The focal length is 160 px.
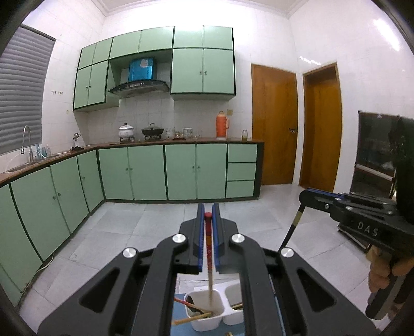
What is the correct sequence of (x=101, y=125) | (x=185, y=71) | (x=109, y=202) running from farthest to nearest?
(x=101, y=125) → (x=109, y=202) → (x=185, y=71)

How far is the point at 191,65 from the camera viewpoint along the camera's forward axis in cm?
162.3

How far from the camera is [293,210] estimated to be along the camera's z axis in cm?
173.3

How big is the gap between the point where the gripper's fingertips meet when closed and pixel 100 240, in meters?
1.542

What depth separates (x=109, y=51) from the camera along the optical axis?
1.428m

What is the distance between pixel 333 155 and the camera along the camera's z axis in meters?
1.777

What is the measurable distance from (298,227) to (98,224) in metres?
2.115

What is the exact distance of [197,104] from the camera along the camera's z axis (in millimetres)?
2188

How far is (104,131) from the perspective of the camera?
2.148 meters

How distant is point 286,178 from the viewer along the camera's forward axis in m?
2.636

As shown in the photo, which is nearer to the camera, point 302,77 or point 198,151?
point 198,151

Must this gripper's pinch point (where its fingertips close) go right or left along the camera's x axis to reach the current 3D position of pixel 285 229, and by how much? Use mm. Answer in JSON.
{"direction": "right", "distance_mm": 784}

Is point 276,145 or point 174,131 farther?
point 276,145

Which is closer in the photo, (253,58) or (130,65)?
(130,65)

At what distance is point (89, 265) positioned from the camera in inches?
31.63

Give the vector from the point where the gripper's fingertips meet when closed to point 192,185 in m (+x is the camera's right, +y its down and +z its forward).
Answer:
(-0.182, 0.164, 1.799)

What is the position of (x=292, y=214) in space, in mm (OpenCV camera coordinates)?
(1002, 528, 1633)

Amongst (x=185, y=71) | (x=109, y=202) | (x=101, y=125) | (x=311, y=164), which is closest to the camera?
(x=185, y=71)

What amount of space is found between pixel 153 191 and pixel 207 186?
0.686 metres

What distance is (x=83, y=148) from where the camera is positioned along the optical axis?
152.8 cm

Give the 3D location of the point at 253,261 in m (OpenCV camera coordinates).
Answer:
(0.021, 0.043, 0.062)

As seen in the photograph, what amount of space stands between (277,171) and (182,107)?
1.874 metres

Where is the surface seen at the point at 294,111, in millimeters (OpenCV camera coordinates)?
(1511, -1008, 2325)

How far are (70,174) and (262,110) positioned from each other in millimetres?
2696

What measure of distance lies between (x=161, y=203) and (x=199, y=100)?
154.5 centimetres

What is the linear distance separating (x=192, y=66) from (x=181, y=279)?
2.118 metres

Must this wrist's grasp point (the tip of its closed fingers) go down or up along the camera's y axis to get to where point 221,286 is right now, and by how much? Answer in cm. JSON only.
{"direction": "down", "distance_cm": 20.9}
